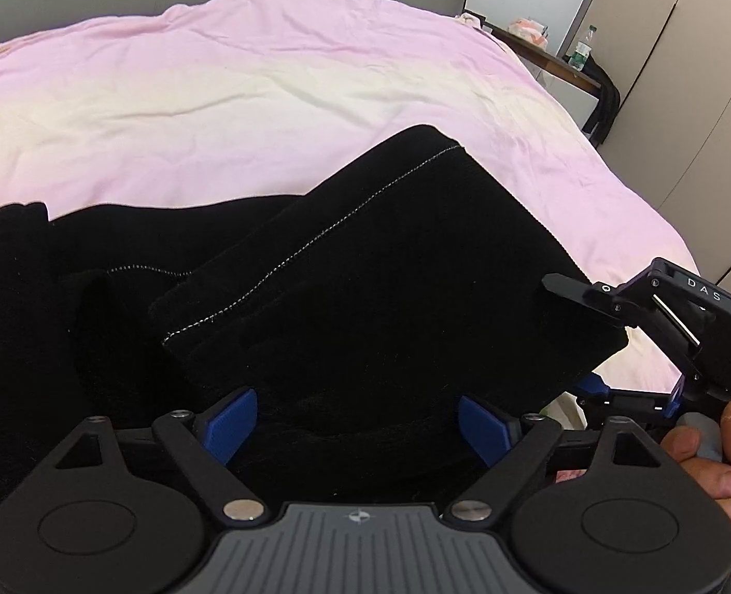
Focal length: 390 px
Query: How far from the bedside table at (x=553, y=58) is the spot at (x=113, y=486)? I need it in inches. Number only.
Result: 58.3
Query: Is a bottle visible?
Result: Yes.
